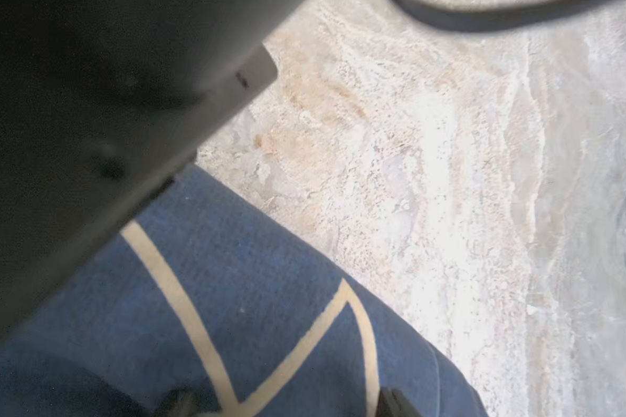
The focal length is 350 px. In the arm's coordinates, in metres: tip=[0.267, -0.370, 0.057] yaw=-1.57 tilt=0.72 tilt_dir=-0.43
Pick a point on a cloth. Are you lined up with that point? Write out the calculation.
Cloth: pixel (208, 307)
Going straight down, the gripper lands at: (293, 393)
Error right in the picture ~ -0.022 m
Error up in the picture ~ 0.022 m
Picture right, in the arm's axes = (cos(yaw), sin(yaw)) = (cos(-1.57), sin(-1.57)) = (0.001, -1.000)
Picture up, in the arm's axes = (-sin(yaw), cos(yaw)) = (1.000, 0.001)
Move = error right * picture right + error up * picture up = -0.022 * (0.001, -1.000) + 0.022 * (1.000, 0.001) = (0.022, 0.022) m
Target = tip + move = (0.267, -0.370) + (0.022, 0.022) = (0.289, -0.348) m
Distance to move = sqrt(0.022**2 + 0.022**2) = 0.031 m
Lined up (within 0.02 m)? 0.031 >= 0.02, so no
